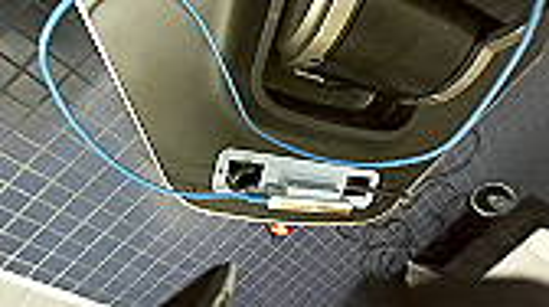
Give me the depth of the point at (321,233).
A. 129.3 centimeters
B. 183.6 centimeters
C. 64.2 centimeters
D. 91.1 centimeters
D

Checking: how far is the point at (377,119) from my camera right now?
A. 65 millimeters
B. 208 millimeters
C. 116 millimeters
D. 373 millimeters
D

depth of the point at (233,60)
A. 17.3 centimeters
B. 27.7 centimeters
B

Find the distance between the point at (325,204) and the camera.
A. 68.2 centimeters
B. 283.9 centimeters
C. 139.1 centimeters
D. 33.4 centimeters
D

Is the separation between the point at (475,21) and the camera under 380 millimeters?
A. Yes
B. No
A

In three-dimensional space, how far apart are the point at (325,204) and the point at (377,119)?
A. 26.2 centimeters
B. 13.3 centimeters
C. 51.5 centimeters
B

